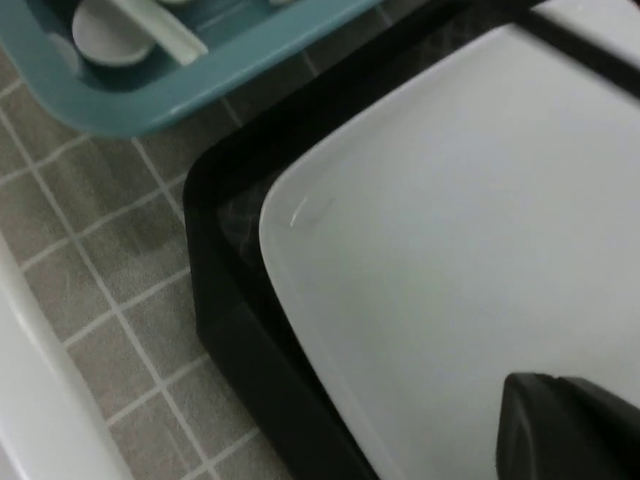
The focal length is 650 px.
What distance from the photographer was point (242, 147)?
313 millimetres

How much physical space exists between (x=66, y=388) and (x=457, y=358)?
0.652 ft

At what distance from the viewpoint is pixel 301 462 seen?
0.287 meters

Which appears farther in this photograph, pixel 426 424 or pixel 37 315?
pixel 426 424

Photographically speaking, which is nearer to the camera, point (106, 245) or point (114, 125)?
point (114, 125)

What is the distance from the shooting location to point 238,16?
0.326 metres

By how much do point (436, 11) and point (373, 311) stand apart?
0.521 ft

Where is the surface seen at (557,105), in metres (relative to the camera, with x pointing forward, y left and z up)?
(0.337, -0.120, 0.068)

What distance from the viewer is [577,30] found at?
0.338m

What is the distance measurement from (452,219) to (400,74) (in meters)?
0.079

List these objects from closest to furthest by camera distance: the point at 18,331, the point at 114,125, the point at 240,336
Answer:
the point at 18,331 < the point at 114,125 < the point at 240,336

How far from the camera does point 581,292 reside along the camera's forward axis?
32.3cm

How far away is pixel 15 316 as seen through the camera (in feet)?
0.509

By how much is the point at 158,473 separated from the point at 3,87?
0.192m

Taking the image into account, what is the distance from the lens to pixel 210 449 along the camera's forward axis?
11.27 inches

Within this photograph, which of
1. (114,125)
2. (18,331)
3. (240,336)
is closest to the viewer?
(18,331)

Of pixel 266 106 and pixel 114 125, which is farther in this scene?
pixel 266 106

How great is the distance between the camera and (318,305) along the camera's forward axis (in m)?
0.300

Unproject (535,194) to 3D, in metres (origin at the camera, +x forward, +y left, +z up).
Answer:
(0.329, -0.107, 0.023)

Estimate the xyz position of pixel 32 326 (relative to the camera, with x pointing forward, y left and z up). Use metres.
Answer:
(0.157, 0.069, -0.021)

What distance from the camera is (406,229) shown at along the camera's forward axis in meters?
0.317

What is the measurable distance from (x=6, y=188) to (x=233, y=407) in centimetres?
14.4

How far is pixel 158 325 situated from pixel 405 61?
179 mm
